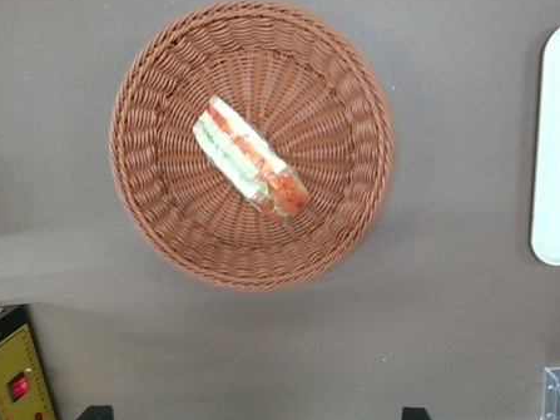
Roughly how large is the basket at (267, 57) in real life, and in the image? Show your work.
Real size ≈ 29.1 cm
Opposite edges: (227, 286), (274, 3)
Size in the image = √((274 - 227)² + (286 - 3)²) = 287 px
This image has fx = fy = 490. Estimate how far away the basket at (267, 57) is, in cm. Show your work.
Distance = focal length × real size / size in the image = 490 × 29.1 / 287 = 49.7 cm
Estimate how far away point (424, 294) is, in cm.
59.3
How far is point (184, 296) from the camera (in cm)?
60.1
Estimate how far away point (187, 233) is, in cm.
55.6
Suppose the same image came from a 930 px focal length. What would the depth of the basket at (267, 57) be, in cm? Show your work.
Distance = focal length × real size / size in the image = 930 × 29.1 / 287 = 94.3 cm
